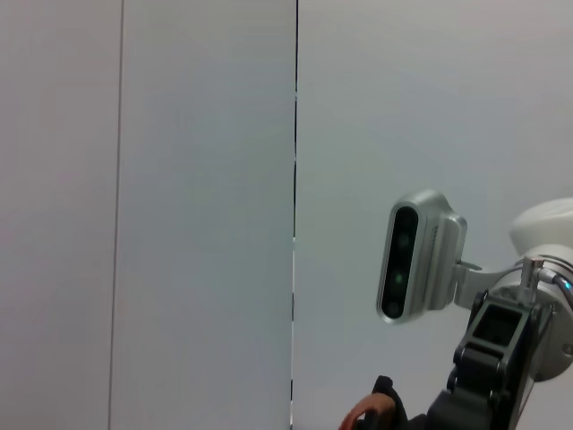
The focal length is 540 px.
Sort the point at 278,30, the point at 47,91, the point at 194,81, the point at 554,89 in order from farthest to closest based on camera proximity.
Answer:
the point at 278,30 > the point at 554,89 > the point at 194,81 > the point at 47,91

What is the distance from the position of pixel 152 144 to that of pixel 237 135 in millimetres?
172

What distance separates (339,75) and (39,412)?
2.048 ft

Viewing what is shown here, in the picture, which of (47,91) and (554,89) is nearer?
(47,91)

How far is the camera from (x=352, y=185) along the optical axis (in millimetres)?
826

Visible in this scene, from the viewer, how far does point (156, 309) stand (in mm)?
545

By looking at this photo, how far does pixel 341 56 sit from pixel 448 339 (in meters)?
0.447

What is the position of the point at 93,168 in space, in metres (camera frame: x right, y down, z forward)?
(-0.161, -0.042, 0.473)

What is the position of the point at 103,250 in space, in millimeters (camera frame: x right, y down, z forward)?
(-156, 29, 482)

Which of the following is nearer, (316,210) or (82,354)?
(82,354)

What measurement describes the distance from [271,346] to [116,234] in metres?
0.354

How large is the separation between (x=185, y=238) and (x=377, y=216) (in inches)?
12.90

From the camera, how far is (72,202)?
0.451 m

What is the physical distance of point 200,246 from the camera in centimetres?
61.9

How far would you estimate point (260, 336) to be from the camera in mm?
748

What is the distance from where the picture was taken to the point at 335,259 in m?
0.829

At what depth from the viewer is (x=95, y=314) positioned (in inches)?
18.55

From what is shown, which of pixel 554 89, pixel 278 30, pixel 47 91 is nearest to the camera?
pixel 47 91

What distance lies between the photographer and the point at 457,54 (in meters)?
0.775

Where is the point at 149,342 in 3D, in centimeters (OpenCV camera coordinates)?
(-12.8, 12.3, 53.5)

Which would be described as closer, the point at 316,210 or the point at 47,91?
the point at 47,91

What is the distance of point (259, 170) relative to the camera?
752 millimetres

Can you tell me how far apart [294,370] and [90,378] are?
432 millimetres
